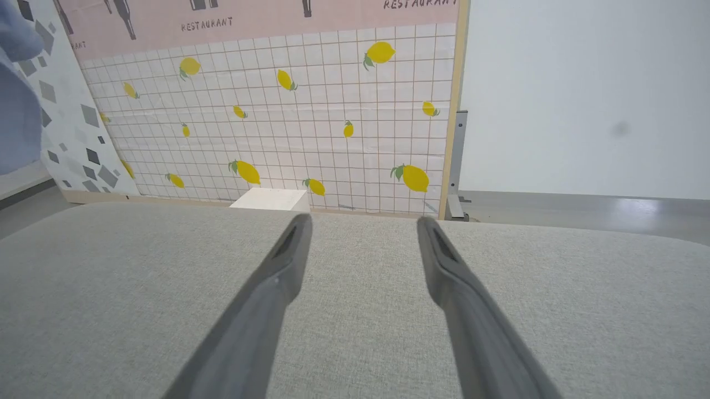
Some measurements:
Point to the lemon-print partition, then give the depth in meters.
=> (x=288, y=111), 0.848m
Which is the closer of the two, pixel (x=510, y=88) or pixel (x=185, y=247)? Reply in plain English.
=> Comparing how far pixel (x=510, y=88) and pixel (x=185, y=247) are from the camera, the nearer is pixel (x=185, y=247).
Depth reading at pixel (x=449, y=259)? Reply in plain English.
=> The camera is separated from pixel (x=449, y=259) by 0.085m.
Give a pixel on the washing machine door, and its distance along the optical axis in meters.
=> No washing machine door in view, so I can't say.
